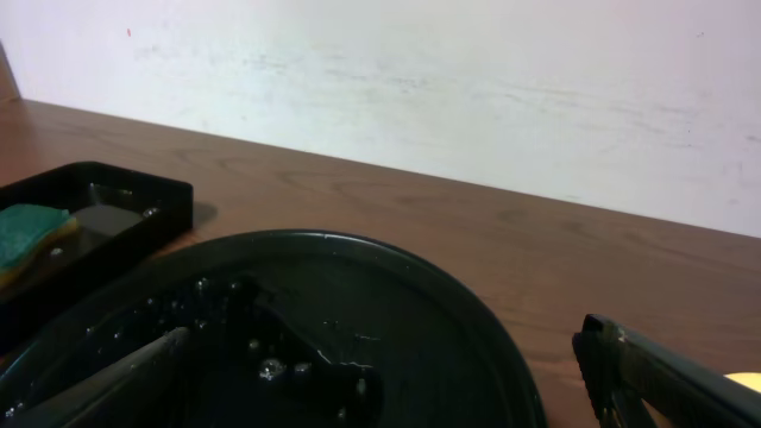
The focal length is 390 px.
how far r the fingers from the green sponge
[A] 76.3 cm
[B] 15.0 cm
[C] 44.4 cm
[D] 25.8 cm
[C]
